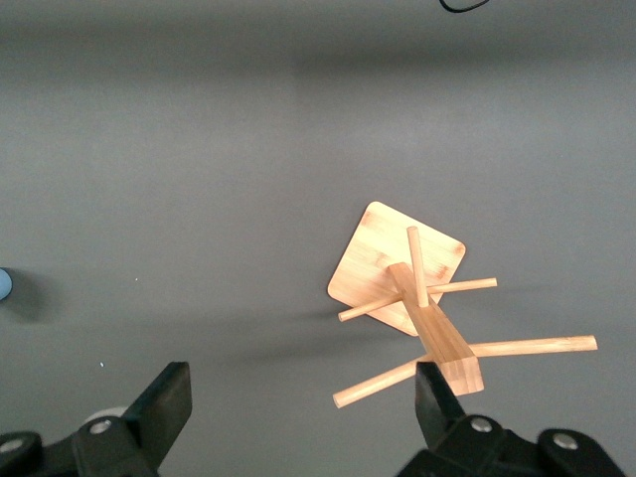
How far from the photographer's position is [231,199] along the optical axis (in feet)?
1.941

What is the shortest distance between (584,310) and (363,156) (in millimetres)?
410

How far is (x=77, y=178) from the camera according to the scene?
1.974 feet

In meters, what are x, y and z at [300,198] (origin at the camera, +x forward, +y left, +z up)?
(0.585, 0.031, 0.063)

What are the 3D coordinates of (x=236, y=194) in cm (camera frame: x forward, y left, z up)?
(59.0, 13.0, 7.0)

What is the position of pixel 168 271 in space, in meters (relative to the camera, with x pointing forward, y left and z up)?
(0.611, 0.243, -0.051)

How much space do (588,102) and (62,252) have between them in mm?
835

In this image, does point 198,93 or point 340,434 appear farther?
point 340,434

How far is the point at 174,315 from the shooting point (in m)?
0.619

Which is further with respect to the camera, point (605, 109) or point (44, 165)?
point (44, 165)

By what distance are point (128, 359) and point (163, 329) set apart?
3.23 inches

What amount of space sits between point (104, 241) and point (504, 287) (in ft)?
2.065

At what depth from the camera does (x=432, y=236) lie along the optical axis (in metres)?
0.568

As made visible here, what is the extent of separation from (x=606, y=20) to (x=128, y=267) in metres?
0.792

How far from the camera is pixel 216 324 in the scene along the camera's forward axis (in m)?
0.617

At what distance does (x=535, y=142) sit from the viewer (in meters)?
0.555

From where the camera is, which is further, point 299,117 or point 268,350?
point 268,350

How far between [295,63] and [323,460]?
0.632 m

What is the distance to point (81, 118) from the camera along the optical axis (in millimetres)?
590

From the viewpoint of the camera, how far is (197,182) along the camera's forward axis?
1.941 feet

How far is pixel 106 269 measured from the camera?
61.7 centimetres
